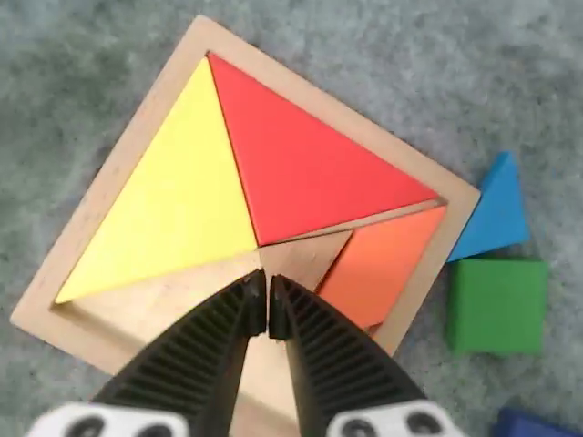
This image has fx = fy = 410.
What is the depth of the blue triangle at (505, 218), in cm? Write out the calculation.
Actual size ~ 2.1 cm
Endpoints: (477, 206), (525, 227)
Size in pixels = sqrt((525 - 477)**2 + (227 - 206)**2) = 52 px
Distance = focal length * actual size / size in pixels = 410 * 2.1 / 52 = 16.6 cm
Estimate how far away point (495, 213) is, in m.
0.160
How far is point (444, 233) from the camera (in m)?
0.157
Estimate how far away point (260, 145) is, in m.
0.148
